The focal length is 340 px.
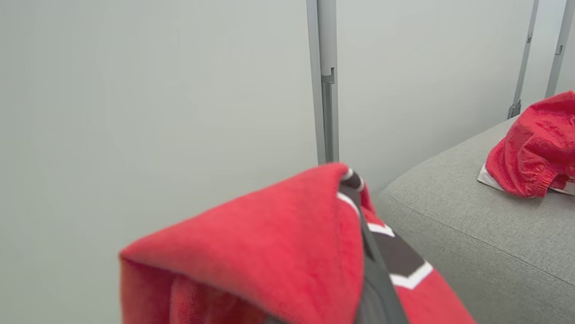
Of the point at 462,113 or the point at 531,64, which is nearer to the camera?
the point at 462,113

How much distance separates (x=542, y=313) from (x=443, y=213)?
179mm

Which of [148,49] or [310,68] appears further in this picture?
[310,68]

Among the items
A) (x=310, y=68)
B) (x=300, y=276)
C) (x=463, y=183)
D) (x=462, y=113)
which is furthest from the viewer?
(x=462, y=113)

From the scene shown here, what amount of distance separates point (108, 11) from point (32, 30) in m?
0.09

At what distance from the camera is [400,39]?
0.83 m

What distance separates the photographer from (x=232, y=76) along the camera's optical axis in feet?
1.97

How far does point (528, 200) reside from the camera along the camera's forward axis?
16.86 inches

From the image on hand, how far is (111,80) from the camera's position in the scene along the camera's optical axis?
1.646ft

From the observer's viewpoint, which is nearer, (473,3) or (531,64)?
(473,3)

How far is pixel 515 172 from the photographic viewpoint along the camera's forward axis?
1.423 ft

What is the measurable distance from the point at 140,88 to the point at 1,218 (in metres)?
0.24

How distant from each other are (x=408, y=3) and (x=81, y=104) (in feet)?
2.34

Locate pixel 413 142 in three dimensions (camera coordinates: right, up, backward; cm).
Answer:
(38.4, 6.2, -99.4)

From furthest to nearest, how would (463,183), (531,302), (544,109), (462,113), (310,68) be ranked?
(462,113) → (310,68) → (463,183) → (544,109) → (531,302)

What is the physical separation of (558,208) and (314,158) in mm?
482

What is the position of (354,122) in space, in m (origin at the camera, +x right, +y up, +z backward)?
(0.164, 0.097, -0.816)

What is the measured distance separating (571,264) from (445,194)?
0.19 metres

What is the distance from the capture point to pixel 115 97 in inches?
20.06

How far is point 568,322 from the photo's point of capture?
312 mm

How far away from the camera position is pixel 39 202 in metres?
0.49

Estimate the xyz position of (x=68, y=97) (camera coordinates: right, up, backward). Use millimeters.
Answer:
(-276, 82, -478)

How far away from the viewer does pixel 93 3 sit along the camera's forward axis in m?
0.47
